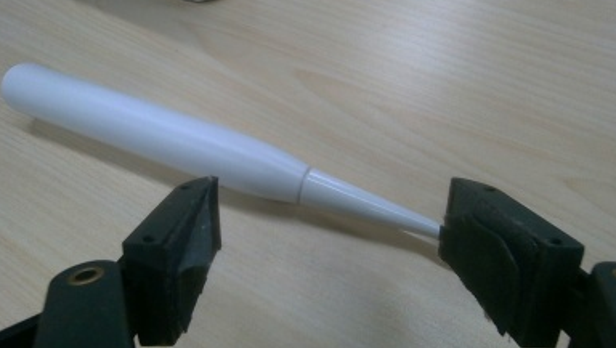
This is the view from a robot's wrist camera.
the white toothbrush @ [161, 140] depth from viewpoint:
15 centimeters
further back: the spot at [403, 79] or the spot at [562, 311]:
the spot at [403, 79]
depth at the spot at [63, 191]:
15 centimeters
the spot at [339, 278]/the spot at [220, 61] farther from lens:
the spot at [220, 61]
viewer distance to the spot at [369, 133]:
18 centimeters
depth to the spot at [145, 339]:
7 centimeters
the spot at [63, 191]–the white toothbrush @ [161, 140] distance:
5 centimeters
